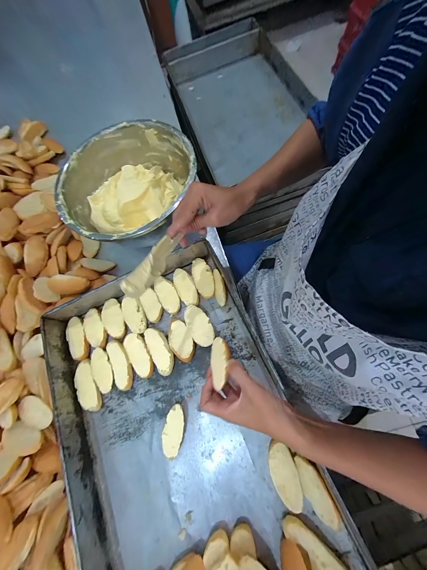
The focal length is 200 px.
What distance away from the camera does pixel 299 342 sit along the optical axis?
10.27 inches

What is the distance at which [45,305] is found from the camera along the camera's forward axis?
1.426 ft

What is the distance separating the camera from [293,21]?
1.513 metres

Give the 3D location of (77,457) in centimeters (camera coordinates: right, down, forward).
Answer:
(-22.8, 28.8, 34.1)

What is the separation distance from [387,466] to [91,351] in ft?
1.571

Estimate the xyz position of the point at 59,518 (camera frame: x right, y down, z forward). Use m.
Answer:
(-0.229, 0.346, 0.303)

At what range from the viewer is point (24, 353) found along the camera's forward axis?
0.403 metres

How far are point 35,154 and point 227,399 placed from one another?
799mm

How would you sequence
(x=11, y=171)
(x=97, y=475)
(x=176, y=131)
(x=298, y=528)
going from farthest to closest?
(x=11, y=171), (x=176, y=131), (x=97, y=475), (x=298, y=528)

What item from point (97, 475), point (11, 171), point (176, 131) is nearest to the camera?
point (97, 475)

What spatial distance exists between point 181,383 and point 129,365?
10.5 centimetres

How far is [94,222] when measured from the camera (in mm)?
456

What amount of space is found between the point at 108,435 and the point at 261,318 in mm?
360

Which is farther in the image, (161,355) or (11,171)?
(11,171)

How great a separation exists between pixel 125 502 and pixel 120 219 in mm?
524

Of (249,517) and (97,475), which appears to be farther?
(97,475)

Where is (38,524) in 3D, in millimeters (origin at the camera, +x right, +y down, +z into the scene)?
(-266, 364, 311)

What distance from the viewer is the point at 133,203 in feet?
1.424

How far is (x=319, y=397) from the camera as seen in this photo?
1.178 ft

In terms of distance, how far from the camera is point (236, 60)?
30.49 inches

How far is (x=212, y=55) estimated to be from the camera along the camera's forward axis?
0.734m

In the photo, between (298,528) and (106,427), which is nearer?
(298,528)

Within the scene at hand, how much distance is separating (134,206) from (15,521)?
0.567 m
